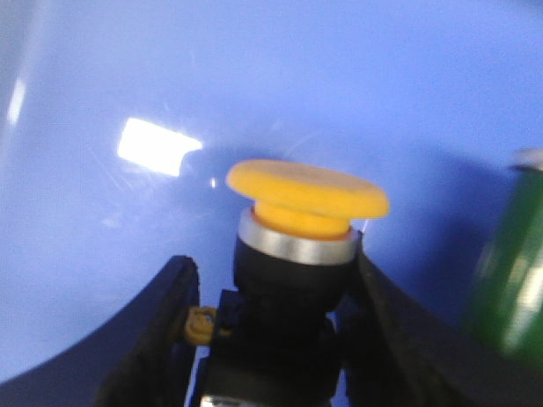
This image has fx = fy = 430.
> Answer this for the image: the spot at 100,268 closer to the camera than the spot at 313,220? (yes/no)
No.
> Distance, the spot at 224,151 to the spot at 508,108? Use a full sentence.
The vector from the spot at 224,151 to the spot at 508,108 has a length of 4 in.
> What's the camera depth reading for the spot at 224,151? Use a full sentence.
The spot at 224,151 has a depth from the camera of 6 in.
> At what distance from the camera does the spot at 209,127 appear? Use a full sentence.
The distance between the lens and the spot at 209,127 is 6 in.
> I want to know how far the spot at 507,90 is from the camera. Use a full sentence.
In camera coordinates, the spot at 507,90 has a depth of 7 in.
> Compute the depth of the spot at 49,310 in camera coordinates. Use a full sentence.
The distance from the camera to the spot at 49,310 comes out to 6 in.
